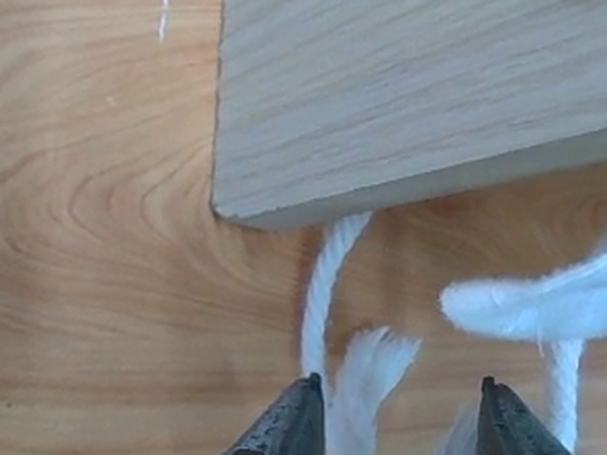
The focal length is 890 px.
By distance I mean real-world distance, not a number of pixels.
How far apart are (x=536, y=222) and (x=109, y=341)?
12.6 centimetres

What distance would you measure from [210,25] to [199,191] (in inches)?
1.38

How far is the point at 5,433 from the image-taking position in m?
0.155

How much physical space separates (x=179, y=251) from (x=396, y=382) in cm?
5.8

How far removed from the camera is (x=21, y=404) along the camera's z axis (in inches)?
6.20

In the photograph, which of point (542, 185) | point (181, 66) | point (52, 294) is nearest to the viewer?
point (52, 294)

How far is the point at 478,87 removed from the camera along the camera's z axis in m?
0.124

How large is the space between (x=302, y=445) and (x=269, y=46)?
86 millimetres

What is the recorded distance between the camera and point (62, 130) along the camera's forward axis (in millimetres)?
169

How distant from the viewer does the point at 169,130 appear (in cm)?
18.1

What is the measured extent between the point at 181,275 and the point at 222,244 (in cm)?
1.1

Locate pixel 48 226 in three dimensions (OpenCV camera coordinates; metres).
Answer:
(-0.045, 0.000, 0.165)

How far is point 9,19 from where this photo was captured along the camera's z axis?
0.166 metres

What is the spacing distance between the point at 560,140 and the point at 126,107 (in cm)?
9.4

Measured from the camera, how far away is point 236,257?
7.30 inches

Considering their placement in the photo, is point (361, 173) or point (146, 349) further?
point (146, 349)

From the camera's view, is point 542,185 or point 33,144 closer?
point 33,144

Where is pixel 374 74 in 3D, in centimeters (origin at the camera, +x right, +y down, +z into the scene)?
(1.2, -2.4, 14.5)

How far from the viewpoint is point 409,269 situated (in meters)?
0.212

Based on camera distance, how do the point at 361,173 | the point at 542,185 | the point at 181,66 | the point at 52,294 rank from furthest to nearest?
the point at 542,185, the point at 181,66, the point at 52,294, the point at 361,173

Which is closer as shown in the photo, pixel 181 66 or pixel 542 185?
pixel 181 66

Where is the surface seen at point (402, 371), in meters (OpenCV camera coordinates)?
(0.023, 0.033, 0.199)

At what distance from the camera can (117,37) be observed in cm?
17.8
